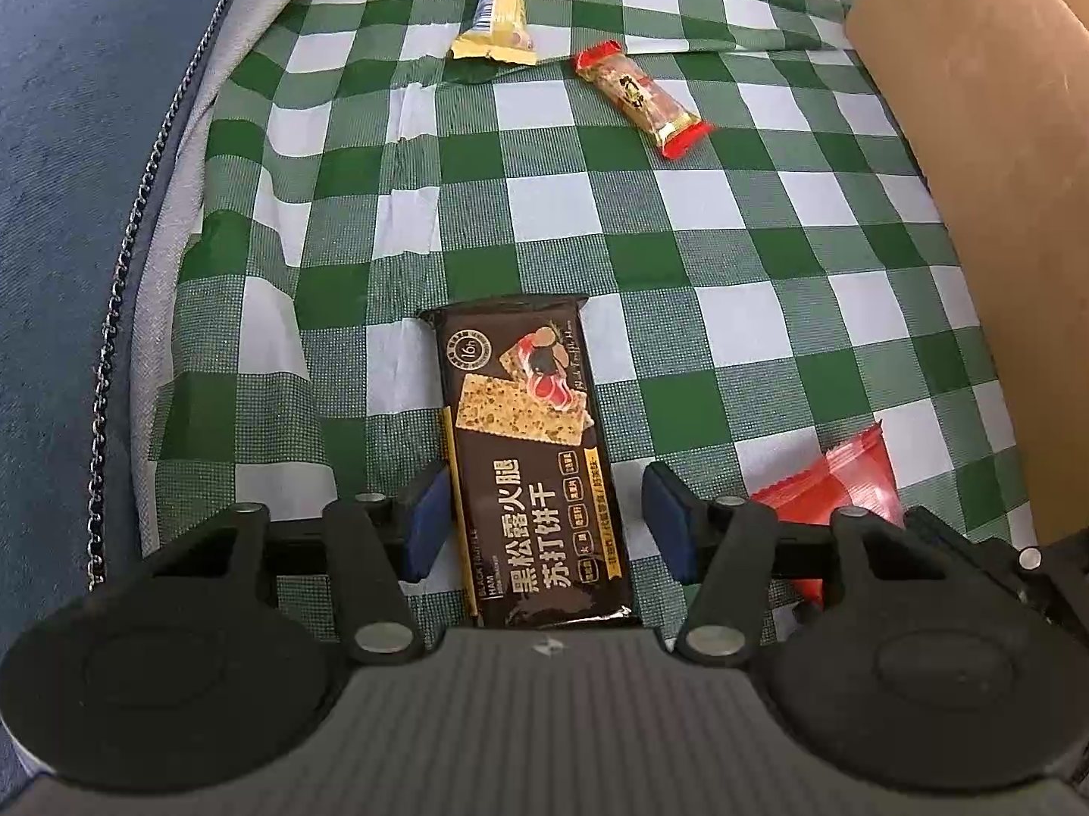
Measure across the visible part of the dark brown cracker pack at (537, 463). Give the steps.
Physical size ≈ 4.2 cm
Edge pixels: (454, 476), (603, 453)
Size in the image = √((603 - 454)² + (476 - 453)²) = 151 px
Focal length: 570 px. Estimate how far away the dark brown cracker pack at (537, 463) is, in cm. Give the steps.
Depth = focal length · physical size / size in the image = 570 · 4.2 / 151 = 15.9 cm
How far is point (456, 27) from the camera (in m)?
0.248
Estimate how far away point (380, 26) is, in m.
0.246
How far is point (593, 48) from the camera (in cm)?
23.6
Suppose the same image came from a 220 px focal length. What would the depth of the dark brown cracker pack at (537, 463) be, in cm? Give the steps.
Depth = focal length · physical size / size in the image = 220 · 4.2 / 151 = 6.1 cm
